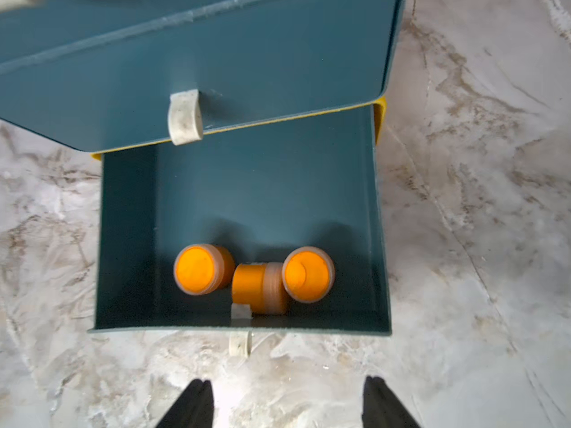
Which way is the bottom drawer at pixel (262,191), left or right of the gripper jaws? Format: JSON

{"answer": "left"}

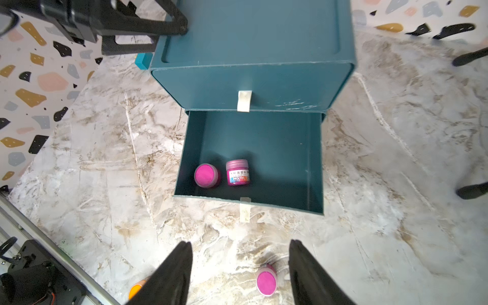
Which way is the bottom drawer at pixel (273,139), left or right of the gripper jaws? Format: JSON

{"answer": "right"}

